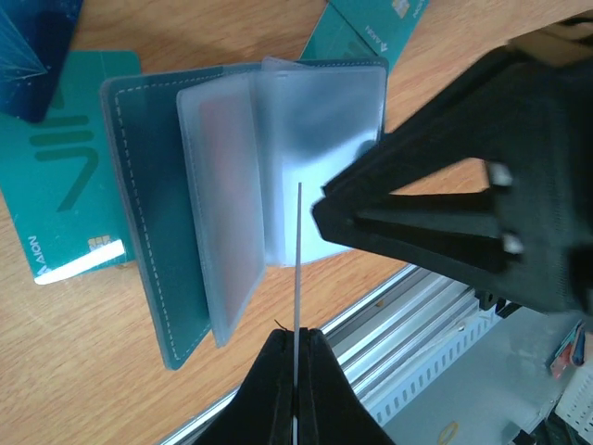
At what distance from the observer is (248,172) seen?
0.150 metres

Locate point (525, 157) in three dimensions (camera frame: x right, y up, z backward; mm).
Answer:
(54, 14, -83)

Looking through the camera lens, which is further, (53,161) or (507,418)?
(507,418)

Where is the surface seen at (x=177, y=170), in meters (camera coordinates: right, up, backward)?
(-0.037, 0.016, -0.115)

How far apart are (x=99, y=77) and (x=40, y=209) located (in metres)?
0.054

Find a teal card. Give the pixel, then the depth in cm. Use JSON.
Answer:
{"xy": [66, 186], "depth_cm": 13.7}

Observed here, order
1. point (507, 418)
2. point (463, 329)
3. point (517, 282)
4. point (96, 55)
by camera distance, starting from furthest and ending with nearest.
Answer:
point (507, 418) → point (463, 329) → point (96, 55) → point (517, 282)

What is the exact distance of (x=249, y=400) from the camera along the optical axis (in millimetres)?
60

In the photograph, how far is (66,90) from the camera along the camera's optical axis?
0.126m

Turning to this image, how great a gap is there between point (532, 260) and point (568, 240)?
0.012 metres

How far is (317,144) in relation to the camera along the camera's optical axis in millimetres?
166

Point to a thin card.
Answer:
(297, 260)

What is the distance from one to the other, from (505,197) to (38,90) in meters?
0.150

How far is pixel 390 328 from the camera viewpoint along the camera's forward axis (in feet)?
0.972

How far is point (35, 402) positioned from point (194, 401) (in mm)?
81

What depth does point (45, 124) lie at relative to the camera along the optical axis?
12.7cm

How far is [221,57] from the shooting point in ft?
0.493

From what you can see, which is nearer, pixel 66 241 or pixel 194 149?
pixel 194 149

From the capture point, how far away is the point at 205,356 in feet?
0.674
